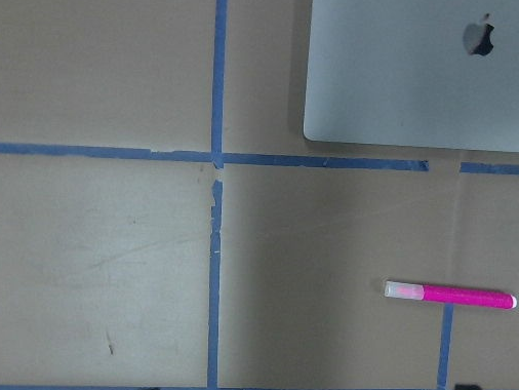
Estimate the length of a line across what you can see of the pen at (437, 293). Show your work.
Real size ≈ 13.6 cm
Edges: (384, 288), (517, 302)
Apparent size = √((517 - 384)² + (302 - 288)²) = 134 px
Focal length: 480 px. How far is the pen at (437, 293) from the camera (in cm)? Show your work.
Distance from the camera = focal length · real size / apparent size = 480 · 13.6 / 134 = 48.7 cm
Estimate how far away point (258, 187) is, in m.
0.460
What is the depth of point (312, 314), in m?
0.484
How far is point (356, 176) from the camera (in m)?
0.462
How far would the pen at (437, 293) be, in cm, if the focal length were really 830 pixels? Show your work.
Distance from the camera = focal length · real size / apparent size = 830 · 13.6 / 134 = 84.2 cm
